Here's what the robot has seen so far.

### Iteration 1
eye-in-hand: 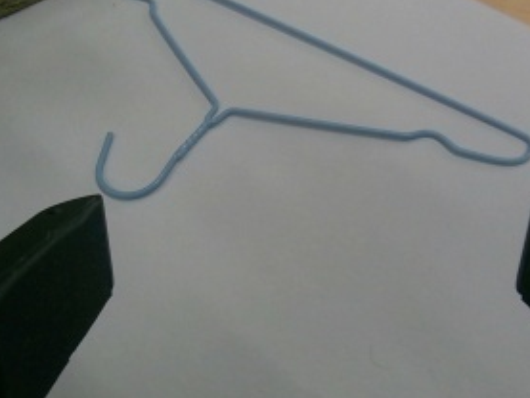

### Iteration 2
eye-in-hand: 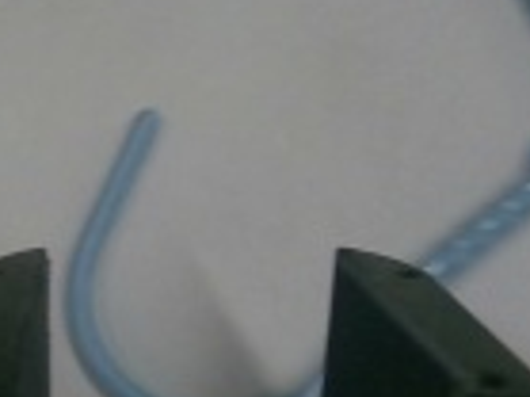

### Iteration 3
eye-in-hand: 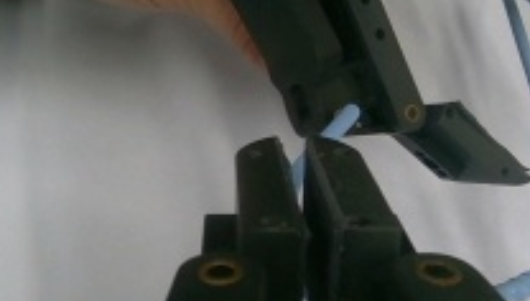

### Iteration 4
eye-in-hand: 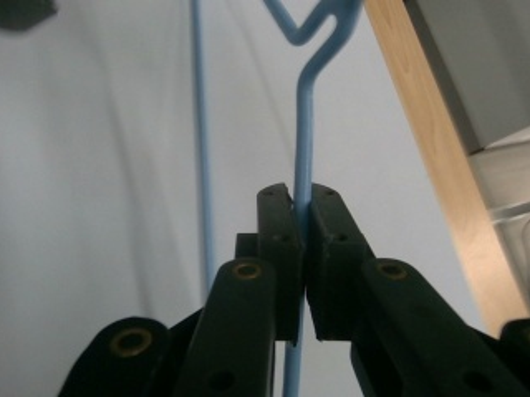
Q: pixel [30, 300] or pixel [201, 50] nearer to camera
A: Pixel [30, 300]
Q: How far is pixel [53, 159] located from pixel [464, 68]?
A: 64.8 inches
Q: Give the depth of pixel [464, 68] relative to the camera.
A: 56.7 inches
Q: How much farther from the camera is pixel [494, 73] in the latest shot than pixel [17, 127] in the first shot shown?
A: 41.5 inches
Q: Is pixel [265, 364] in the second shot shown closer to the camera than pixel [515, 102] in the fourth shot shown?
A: Yes
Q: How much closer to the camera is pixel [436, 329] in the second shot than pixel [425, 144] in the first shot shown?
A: 8.1 inches
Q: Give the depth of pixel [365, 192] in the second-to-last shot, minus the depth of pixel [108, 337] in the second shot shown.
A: -2.0 inches
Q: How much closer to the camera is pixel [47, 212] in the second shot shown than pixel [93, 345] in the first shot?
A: 3.2 inches
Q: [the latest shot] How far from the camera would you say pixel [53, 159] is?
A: 5.9 inches
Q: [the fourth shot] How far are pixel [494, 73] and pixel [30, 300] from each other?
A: 64.2 inches
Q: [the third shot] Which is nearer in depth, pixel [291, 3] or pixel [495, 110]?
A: Pixel [291, 3]
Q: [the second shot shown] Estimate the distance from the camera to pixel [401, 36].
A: 6.6 inches
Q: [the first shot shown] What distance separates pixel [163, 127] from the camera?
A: 11.8 inches
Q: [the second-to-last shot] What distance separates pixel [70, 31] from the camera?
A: 10.5 inches
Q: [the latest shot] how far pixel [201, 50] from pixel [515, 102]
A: 58.3 inches
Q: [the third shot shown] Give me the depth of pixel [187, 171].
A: 9.3 inches
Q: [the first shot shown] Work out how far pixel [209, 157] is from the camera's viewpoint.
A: 11.3 inches
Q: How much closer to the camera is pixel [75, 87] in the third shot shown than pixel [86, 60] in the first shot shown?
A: 3.2 inches
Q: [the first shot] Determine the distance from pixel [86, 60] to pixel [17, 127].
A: 3.0 inches
